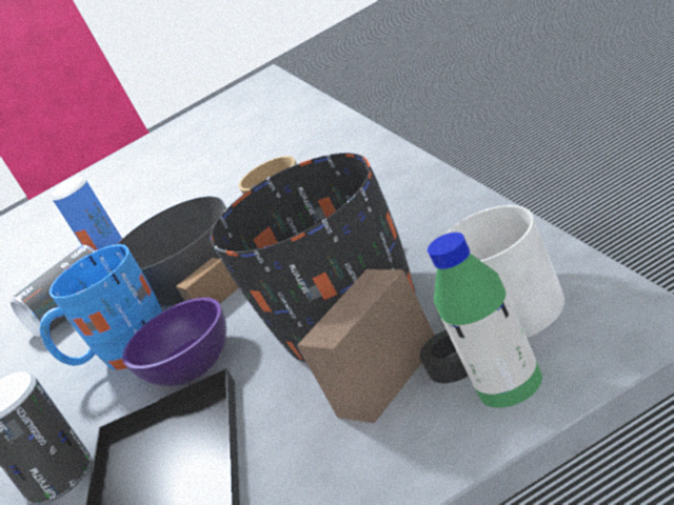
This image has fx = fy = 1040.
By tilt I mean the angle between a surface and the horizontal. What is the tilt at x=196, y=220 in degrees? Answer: about 74°
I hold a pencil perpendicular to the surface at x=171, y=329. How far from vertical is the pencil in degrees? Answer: about 67°
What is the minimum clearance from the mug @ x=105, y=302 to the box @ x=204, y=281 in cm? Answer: about 2.6 centimetres
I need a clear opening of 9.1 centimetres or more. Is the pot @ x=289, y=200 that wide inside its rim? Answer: yes
